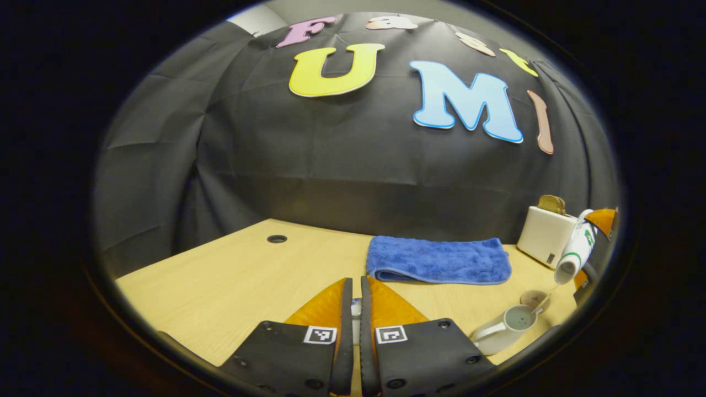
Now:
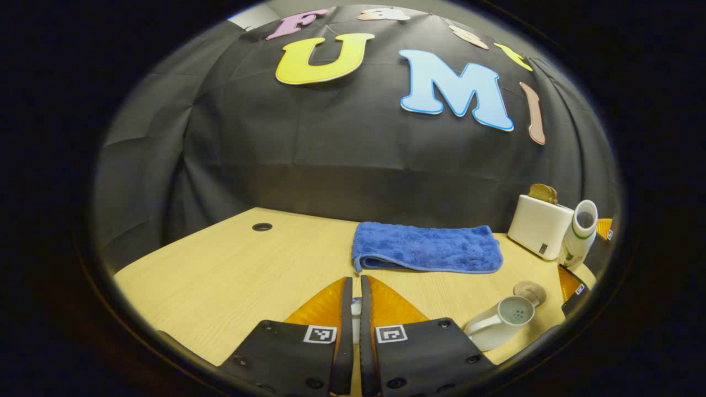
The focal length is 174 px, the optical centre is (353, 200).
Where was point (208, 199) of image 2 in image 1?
[221, 209]
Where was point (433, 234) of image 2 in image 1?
[445, 248]
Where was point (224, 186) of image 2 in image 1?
[237, 196]
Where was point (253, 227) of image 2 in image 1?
[268, 239]
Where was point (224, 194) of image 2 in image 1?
[238, 205]
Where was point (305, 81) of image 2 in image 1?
[319, 94]
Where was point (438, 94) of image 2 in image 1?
[450, 108]
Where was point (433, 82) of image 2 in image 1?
[445, 96]
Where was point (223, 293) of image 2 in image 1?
[240, 303]
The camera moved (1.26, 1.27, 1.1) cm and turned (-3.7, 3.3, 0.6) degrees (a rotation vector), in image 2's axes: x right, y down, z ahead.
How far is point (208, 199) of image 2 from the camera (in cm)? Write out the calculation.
Match in image 1: (221, 209)
Lens distortion: too large to triangulate
Depth ~ 51.9 cm
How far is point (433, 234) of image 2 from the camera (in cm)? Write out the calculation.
Match in image 1: (445, 248)
Lens distortion: too large to triangulate
Depth ~ 41.2 cm
